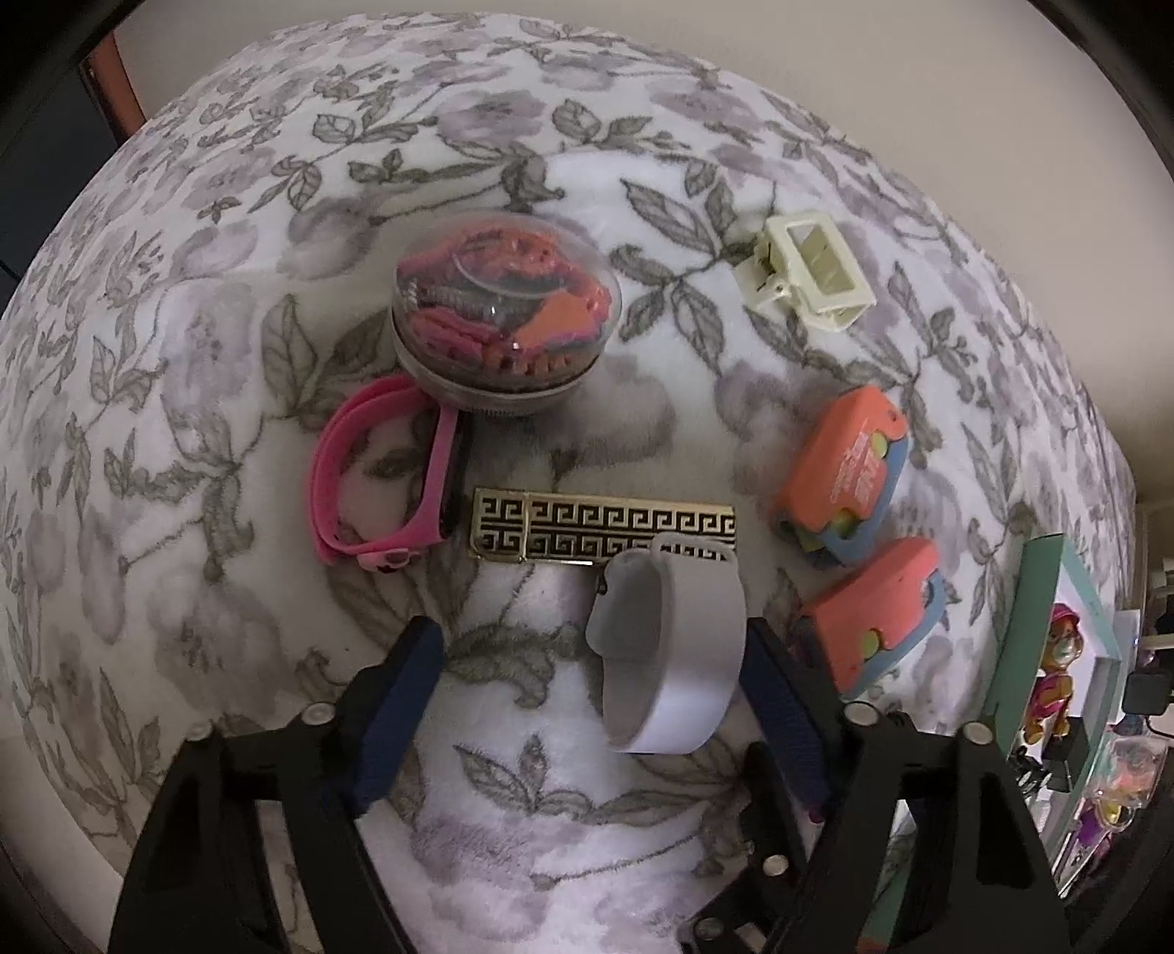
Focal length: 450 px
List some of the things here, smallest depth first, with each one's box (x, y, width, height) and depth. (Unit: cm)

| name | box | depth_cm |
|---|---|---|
| white wristband | [586, 533, 161, 221] | 9.4 |
| round clear plastic container | [392, 211, 228, 203] | 10.8 |
| gold patterned lighter | [470, 487, 266, 78] | 12.5 |
| orange and blue sharpener | [791, 537, 155, 162] | 12.8 |
| pink wristband | [307, 374, 160, 199] | 13.0 |
| orange and blue sharpener | [770, 385, 140, 180] | 13.4 |
| cream plastic clip | [734, 211, 142, 121] | 14.8 |

